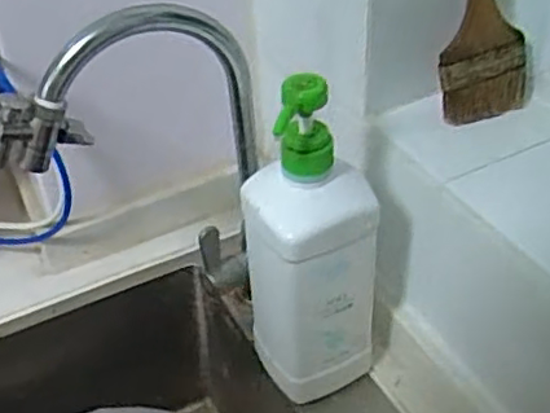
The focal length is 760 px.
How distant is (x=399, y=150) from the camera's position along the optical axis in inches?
21.88

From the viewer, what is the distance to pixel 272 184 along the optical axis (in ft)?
1.753

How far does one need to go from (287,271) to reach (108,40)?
0.198 m

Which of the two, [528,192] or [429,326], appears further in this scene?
[429,326]

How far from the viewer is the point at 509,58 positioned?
55.5cm

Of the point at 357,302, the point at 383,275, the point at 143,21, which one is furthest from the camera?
the point at 383,275

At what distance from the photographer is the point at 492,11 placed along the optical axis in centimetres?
53.5

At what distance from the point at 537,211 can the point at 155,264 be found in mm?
376

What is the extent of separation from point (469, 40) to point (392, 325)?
0.758 feet

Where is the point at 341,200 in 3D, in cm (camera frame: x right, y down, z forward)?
(4.4, -0.4, 51.0)

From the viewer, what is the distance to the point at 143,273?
0.745 metres

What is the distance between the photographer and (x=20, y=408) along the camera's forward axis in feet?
2.508

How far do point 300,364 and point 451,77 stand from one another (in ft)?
0.784

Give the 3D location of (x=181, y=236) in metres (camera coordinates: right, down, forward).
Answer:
(-0.097, 0.031, 0.786)

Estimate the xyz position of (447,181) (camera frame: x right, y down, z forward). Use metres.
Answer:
(0.118, -0.017, 0.534)

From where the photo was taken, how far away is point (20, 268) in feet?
2.498

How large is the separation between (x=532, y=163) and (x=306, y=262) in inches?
6.68

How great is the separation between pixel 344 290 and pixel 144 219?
29.0 cm

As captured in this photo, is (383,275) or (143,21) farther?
(383,275)

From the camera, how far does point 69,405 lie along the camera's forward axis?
78.7 cm

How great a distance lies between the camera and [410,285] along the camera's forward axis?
2.019ft

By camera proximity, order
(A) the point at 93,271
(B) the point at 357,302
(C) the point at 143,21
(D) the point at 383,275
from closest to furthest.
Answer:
(C) the point at 143,21 < (B) the point at 357,302 < (D) the point at 383,275 < (A) the point at 93,271

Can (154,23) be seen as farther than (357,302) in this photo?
No
